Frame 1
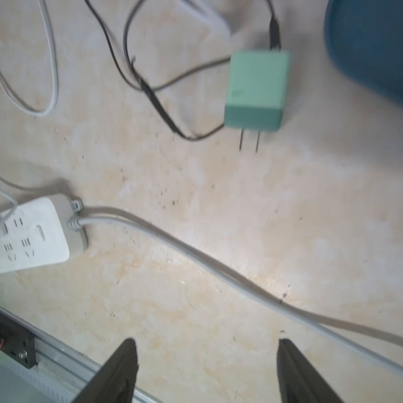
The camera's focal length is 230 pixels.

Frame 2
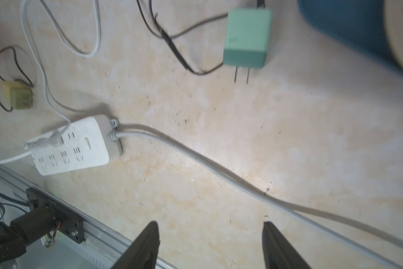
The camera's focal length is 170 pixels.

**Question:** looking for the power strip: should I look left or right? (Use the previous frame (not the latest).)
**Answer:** left

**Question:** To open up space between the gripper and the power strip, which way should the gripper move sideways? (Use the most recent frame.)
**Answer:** right

